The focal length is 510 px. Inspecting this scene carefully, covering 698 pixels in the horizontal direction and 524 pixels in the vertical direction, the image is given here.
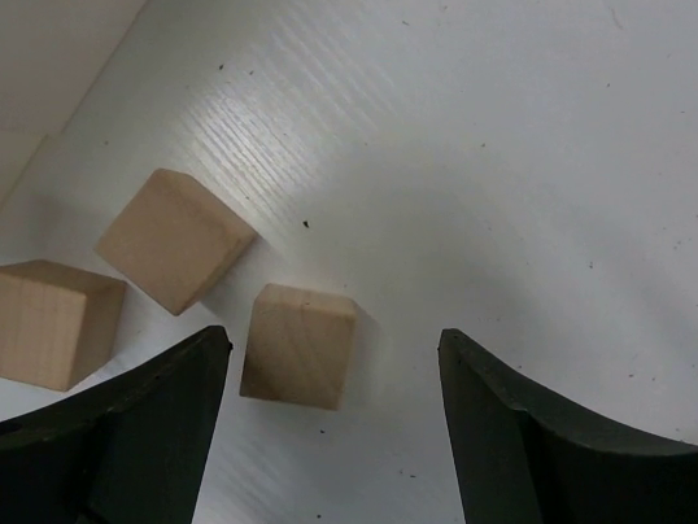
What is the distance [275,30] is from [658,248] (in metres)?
0.149

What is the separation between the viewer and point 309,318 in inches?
5.68

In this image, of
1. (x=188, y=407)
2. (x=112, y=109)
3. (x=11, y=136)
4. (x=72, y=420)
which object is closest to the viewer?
(x=72, y=420)

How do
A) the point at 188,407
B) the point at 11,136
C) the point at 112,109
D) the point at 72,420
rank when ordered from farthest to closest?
the point at 112,109 > the point at 11,136 > the point at 188,407 > the point at 72,420

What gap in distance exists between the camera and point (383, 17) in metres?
0.164

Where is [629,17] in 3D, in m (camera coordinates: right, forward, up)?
(0.093, 0.167, 0.081)

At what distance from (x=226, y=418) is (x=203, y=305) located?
4.0cm

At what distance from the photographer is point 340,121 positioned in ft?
0.546

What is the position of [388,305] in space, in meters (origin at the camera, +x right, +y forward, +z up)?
(0.013, 0.173, -0.015)

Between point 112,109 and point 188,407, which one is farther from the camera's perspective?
point 112,109

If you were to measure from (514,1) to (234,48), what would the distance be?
0.092 m

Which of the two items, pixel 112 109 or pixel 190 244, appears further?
pixel 112 109

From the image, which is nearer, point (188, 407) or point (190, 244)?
point (188, 407)

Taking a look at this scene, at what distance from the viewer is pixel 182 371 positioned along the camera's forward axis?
4.35 inches

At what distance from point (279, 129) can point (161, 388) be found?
9.6cm

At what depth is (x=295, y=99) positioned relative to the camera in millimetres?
165

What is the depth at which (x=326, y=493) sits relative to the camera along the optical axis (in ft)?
0.589

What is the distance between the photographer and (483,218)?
17.2 centimetres

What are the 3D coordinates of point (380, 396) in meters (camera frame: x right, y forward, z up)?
(0.011, 0.177, -0.047)

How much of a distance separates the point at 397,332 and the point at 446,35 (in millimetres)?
99

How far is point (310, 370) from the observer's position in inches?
5.70

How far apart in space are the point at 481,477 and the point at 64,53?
14.4cm

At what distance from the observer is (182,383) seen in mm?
110
